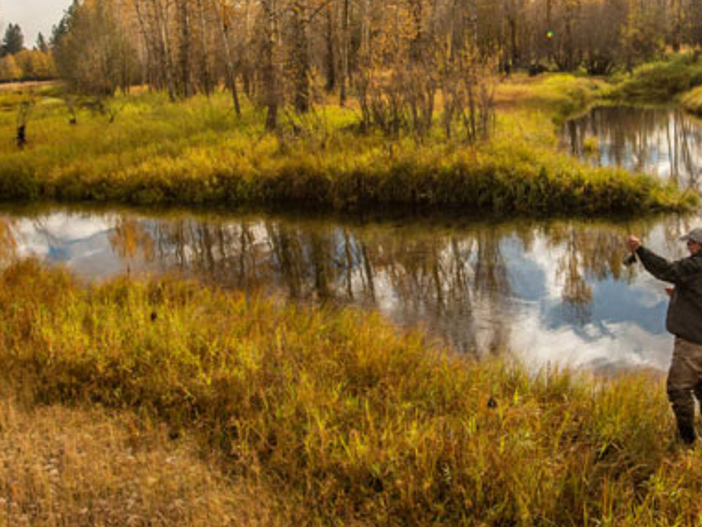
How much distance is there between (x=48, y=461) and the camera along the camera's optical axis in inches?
214

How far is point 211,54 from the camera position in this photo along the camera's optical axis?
4109 cm

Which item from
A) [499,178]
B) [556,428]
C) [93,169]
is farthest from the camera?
[93,169]

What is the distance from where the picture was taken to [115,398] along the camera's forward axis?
653cm

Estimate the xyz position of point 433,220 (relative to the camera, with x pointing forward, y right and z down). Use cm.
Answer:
(1408, 161, -91)

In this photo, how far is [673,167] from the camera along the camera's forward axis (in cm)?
1864

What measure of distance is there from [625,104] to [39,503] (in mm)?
36772

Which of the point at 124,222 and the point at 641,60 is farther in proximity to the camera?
the point at 641,60

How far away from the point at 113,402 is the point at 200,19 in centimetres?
3769

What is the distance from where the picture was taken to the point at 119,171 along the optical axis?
61.5 ft

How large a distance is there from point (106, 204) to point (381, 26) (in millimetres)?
8649

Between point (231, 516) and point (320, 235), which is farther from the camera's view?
point (320, 235)

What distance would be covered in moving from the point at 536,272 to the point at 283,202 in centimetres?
719

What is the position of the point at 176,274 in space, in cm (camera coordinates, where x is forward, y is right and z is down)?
(1162, -289, 13)

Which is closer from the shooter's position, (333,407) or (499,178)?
(333,407)

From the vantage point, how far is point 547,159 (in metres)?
15.4

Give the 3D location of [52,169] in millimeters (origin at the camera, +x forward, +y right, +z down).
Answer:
(19704, -8506, -2751)

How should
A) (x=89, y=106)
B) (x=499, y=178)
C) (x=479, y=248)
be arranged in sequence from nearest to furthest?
(x=479, y=248) < (x=499, y=178) < (x=89, y=106)

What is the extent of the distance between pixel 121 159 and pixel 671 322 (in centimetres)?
1707

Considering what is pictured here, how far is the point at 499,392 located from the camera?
6.22 m

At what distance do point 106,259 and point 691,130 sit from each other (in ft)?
72.1

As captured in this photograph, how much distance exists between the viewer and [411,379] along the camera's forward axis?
6.48 m

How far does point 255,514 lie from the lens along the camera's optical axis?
15.6ft
